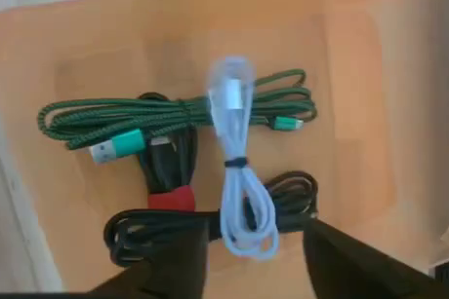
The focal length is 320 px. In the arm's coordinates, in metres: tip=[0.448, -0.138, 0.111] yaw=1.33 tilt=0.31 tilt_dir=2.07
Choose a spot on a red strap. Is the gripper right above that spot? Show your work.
Red strap: at (179, 199)
Where the gripper would land: (202, 176)
Error right in the image ≈ -0.019 m
Error up in the image ≈ -0.010 m
Image right, in the arm's axes = (cos(yaw), sin(yaw)) = (cos(1.33), sin(1.33)) = (0.238, 0.971)
Image up, in the arm's axes = (-sin(yaw), cos(yaw)) = (-0.971, 0.238)
Move = error right × image right + error up × image up = -0.019 × (0.238, 0.971) + (-0.010) × (-0.971, 0.238) = (0.005, -0.021) m
Goal = tip + move = (0.448, -0.138) + (0.005, -0.021) = (0.453, -0.159) m
Length of the move = √(0.005² + (-0.021)²) = 0.022 m
Lined up (within 0.02 m)? 0.022 ≥ 0.02, so no
